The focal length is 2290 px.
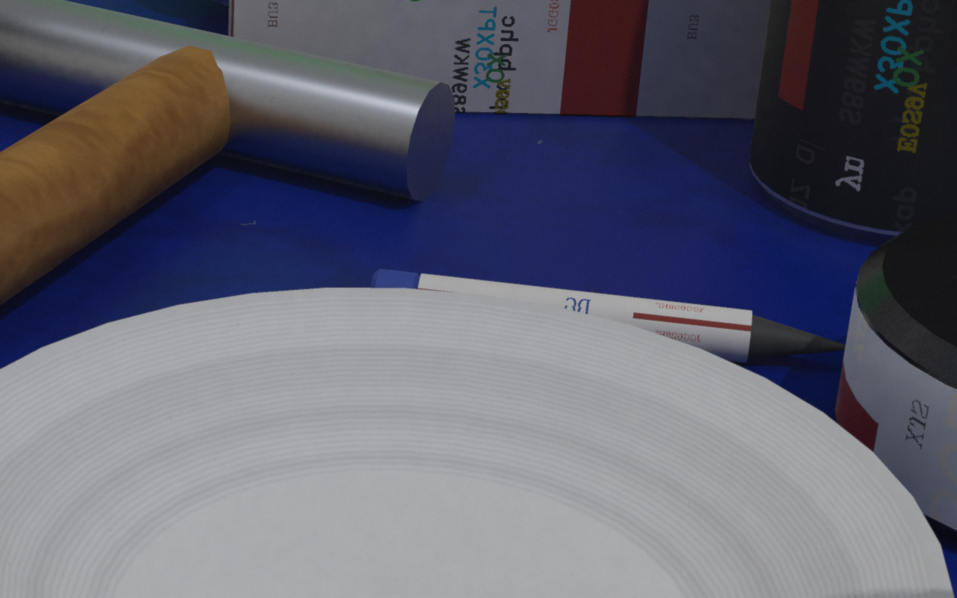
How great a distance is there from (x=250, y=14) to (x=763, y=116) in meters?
0.12

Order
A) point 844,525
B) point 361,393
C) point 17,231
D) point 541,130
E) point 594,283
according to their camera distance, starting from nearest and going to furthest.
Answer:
1. point 844,525
2. point 361,393
3. point 17,231
4. point 594,283
5. point 541,130

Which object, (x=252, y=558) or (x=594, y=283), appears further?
(x=594, y=283)

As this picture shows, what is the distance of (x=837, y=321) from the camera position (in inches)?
18.43

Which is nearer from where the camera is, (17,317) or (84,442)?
(84,442)

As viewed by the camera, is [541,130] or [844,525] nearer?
[844,525]

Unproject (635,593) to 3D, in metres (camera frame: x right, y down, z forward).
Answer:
(0.025, 0.047, 0.365)

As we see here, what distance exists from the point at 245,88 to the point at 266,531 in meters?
0.15

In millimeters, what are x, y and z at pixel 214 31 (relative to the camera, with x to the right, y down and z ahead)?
(-68, -70, 595)

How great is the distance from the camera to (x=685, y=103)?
1.839ft

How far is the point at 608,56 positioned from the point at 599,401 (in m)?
0.17

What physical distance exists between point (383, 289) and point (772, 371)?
82 mm

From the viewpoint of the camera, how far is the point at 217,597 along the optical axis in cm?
35.6

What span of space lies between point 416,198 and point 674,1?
0.297 ft

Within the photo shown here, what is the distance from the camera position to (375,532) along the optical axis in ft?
1.23

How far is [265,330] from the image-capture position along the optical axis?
406mm

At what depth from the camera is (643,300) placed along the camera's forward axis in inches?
17.58

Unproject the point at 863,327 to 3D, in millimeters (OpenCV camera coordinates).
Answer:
(68, 5, 402)

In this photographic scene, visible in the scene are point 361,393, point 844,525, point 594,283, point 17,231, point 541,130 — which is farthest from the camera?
point 541,130

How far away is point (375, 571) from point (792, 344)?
0.12 metres

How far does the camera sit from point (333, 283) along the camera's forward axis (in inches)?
18.38

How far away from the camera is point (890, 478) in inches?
14.51

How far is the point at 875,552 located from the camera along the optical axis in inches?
13.96
